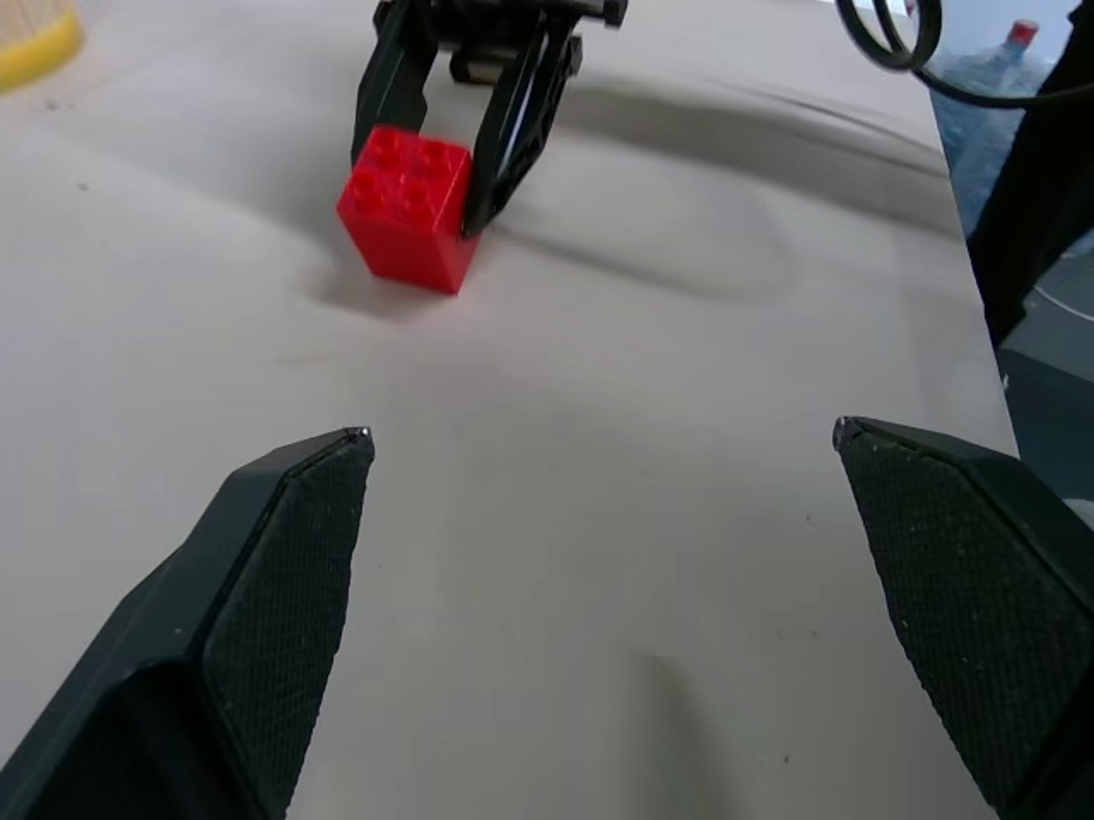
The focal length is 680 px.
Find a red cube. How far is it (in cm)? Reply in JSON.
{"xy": [405, 205], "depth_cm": 19.7}
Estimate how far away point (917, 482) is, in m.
0.083
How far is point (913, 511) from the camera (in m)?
0.084
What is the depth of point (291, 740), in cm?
7.1
